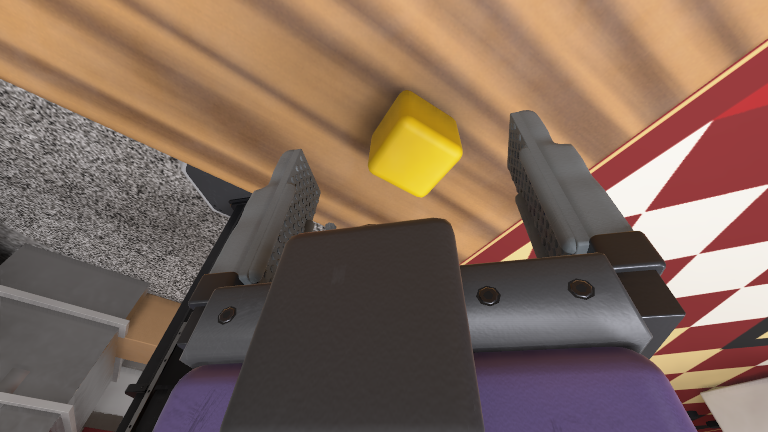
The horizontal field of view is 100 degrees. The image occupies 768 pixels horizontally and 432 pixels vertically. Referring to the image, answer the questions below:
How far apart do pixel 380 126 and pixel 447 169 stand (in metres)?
0.07

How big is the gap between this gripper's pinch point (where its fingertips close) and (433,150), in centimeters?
9.8

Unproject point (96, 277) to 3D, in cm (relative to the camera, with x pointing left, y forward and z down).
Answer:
(158.0, 177.0, 33.8)

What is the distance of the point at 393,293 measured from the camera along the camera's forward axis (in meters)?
0.05

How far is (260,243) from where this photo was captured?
0.11m

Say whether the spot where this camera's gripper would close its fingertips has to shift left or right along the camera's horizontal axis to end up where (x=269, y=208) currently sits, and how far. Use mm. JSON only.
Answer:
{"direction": "left", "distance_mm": 54}

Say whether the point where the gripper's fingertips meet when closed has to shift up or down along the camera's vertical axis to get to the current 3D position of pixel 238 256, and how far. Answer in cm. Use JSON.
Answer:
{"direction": "down", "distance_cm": 4.2}

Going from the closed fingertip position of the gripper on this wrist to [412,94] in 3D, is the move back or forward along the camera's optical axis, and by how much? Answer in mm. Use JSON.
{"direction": "forward", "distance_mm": 110}

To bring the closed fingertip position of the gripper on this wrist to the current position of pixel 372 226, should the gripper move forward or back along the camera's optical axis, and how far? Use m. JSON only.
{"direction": "back", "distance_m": 0.097}

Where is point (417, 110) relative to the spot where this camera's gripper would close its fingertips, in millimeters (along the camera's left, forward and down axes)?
(-16, 94, -53)

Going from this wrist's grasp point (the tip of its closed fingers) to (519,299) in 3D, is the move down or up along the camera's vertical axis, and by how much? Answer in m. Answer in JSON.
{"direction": "down", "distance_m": 0.045}

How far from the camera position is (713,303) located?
5.721 feet

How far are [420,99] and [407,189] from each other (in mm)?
75

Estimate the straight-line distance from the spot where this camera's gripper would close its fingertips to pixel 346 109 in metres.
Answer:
0.16

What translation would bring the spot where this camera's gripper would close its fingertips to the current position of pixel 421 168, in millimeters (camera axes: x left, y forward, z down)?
(-20, 103, -10)

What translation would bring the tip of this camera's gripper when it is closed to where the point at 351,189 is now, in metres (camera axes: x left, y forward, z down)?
(0.046, 0.199, -0.001)

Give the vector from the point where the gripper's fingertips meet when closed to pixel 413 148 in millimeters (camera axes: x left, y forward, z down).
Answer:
(-13, 91, -23)

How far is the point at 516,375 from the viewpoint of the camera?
0.06 m

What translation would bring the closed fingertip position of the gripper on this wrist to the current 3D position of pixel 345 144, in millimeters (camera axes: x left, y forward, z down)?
(48, 160, -42)

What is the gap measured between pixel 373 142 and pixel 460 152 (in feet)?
0.25
